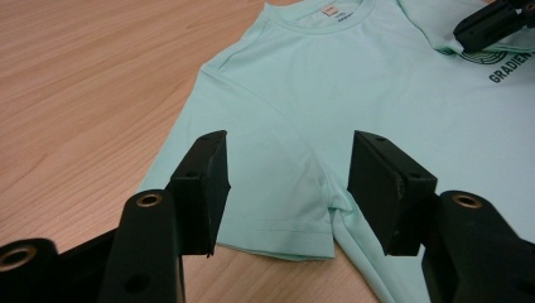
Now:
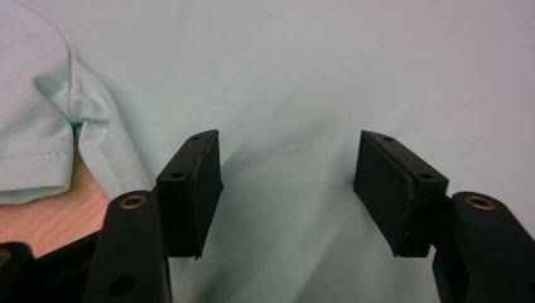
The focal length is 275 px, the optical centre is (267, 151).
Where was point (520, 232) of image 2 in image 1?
on the gripper
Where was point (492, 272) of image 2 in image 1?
on the gripper
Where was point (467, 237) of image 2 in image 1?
on the gripper
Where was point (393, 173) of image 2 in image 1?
on the gripper
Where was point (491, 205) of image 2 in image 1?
on the gripper
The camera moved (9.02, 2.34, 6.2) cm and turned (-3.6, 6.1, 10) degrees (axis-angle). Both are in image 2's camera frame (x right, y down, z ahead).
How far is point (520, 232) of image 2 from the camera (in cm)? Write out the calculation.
Match in image 1: it moves with the camera, so can't triangulate
Depth ≈ 6.1 cm
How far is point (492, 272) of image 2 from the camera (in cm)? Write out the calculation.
Match in image 1: it moves with the camera, so can't triangulate
Depth ≈ 5.2 cm
